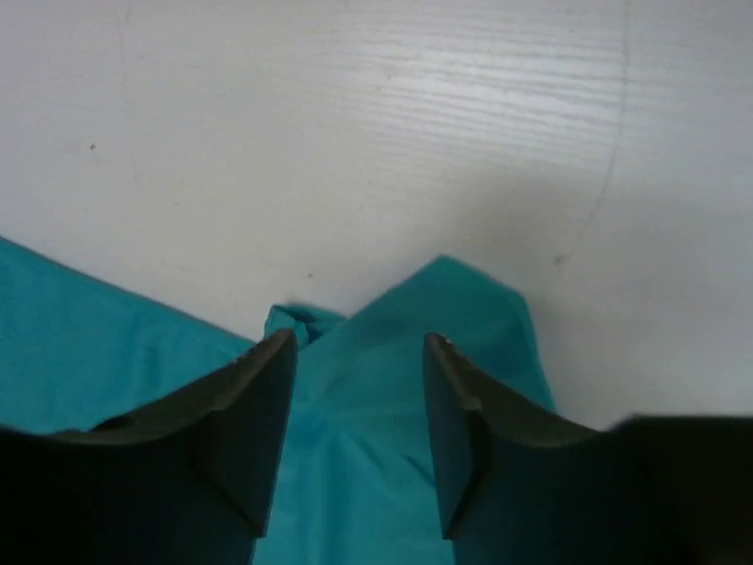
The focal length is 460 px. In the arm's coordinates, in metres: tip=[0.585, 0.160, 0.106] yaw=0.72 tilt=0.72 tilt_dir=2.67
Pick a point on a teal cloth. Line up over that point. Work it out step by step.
Teal cloth: at (90, 350)
Where the gripper would land: (418, 286)
Offset right in the picture ≈ -0.224 m
Offset up in the picture ≈ -0.060 m
Picture right, in the arm's axes = (cos(yaw), sin(yaw)) = (cos(0.72), sin(0.72)) = (0.752, 0.659)
Picture up, in the arm's axes = (-sin(yaw), cos(yaw)) = (-0.659, 0.752)
Move = offset right × picture right + offset up × picture up = -0.224 × (0.752, 0.659) + (-0.060) × (-0.659, 0.752) = (-0.129, -0.193) m
New position = tip + move = (0.585, 0.160) + (-0.129, -0.193) = (0.456, -0.033) m
Length of the move = √((-0.129)² + (-0.193)²) = 0.232 m
Lined up before moving (within 0.02 m)? 0.232 ≥ 0.02, so no
